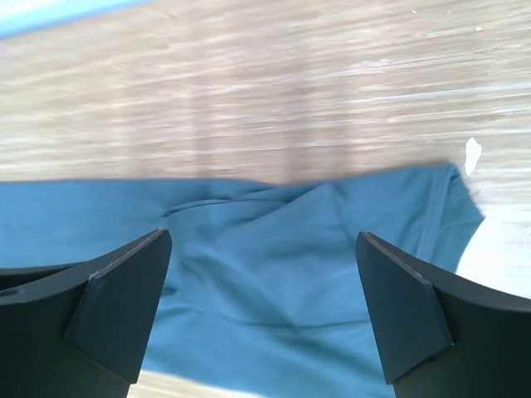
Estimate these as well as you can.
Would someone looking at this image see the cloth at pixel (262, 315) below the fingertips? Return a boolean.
True
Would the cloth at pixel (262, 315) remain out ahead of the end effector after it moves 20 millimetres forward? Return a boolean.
True
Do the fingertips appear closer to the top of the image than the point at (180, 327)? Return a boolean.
True
